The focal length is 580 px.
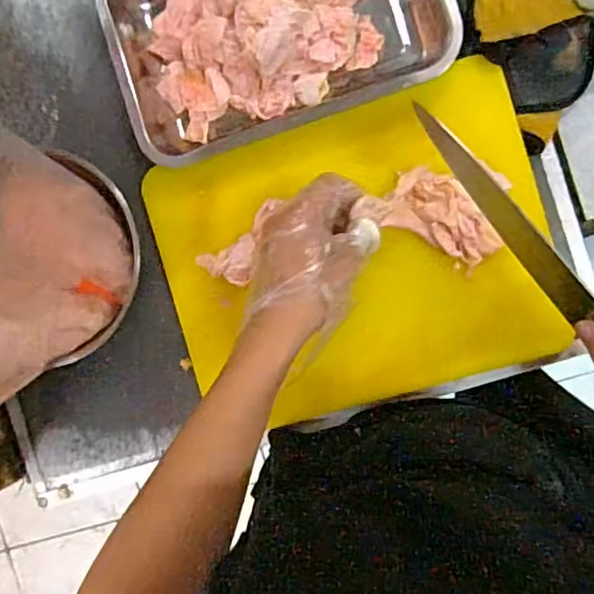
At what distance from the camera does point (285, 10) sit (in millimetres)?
506

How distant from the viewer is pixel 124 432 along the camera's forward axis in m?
0.607

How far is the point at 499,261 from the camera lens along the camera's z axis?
0.505 metres

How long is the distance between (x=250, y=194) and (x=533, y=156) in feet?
0.865

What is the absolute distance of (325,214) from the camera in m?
0.447

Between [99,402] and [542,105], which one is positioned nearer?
[542,105]

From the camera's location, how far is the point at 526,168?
50.5 centimetres

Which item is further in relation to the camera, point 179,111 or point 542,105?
point 179,111

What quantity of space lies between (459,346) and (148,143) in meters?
0.344

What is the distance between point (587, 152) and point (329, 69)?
0.249 meters

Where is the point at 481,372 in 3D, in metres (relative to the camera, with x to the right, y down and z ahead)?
(0.177, 0.072, 0.541)

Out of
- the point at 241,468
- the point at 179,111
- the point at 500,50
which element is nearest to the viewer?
the point at 241,468

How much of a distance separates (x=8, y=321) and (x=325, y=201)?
29.8 cm

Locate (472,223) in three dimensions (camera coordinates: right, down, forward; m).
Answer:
(0.154, -0.064, 0.501)

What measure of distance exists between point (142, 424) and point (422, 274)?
321 mm

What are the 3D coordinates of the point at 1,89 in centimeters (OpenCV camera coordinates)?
(-30.4, -21.5, 62.0)

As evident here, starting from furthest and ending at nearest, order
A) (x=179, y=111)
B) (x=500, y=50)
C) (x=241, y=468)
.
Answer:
(x=179, y=111) > (x=500, y=50) > (x=241, y=468)

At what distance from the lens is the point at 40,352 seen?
531 millimetres

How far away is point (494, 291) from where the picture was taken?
20.30 inches

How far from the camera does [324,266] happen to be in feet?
1.409

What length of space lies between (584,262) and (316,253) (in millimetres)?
264

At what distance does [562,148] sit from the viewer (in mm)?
516

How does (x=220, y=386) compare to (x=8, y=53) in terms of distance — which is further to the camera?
(x=8, y=53)
